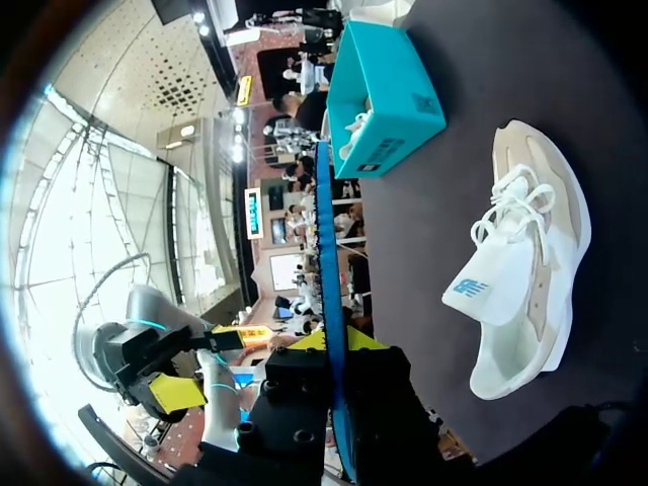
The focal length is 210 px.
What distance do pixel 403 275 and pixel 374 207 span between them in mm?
288

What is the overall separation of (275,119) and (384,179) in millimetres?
5086

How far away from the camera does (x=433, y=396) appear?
0.41 meters

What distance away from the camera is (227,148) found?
5461 millimetres

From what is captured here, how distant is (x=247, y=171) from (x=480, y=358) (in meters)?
7.03

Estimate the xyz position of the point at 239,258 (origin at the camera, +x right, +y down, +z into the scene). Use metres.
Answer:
(-3.379, 0.326, 6.721)

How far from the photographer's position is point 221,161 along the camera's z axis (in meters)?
5.57

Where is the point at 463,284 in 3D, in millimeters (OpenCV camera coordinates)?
(92, 26, 137)

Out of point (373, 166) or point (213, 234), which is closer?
point (373, 166)

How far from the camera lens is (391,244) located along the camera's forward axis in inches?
24.86

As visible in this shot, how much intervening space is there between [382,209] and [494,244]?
54.1cm

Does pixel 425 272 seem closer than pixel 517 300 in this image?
No

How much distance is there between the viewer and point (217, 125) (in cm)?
495.3

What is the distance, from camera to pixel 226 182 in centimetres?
603.0

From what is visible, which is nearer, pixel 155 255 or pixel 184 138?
pixel 155 255

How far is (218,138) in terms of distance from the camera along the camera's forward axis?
520.0 cm

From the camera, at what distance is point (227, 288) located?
645.6 cm
